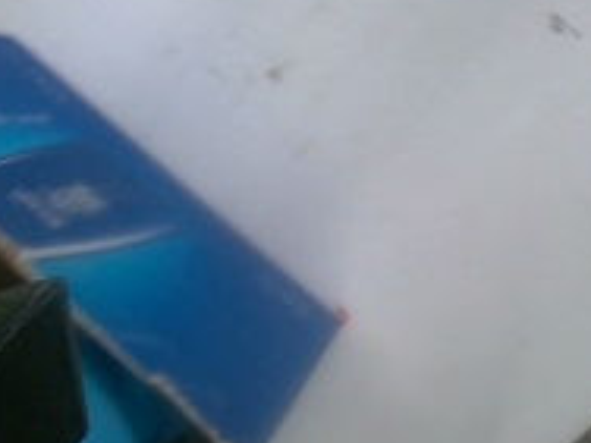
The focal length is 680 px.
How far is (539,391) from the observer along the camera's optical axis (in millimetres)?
365

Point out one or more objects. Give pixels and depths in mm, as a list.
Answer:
- blue box (73, 262): 254 mm

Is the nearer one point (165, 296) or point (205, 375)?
point (205, 375)

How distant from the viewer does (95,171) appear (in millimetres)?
328

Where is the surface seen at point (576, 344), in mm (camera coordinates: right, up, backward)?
(153, -66, -355)

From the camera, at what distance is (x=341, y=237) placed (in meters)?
0.38

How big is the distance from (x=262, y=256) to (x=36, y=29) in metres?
0.18

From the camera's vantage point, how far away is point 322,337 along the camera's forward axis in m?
0.35

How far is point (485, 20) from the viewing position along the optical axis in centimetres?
33.9

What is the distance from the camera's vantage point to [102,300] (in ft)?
0.81

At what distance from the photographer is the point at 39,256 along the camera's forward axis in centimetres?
24.4

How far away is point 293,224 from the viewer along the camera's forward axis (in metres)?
0.38

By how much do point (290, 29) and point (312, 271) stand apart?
0.13 m

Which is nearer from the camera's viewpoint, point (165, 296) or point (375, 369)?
point (165, 296)

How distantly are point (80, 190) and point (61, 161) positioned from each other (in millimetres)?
19

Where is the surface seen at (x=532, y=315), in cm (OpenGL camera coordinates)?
(12.9, -5.1, -35.9)

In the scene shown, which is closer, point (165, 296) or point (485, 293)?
point (165, 296)

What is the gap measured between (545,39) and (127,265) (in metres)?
0.23
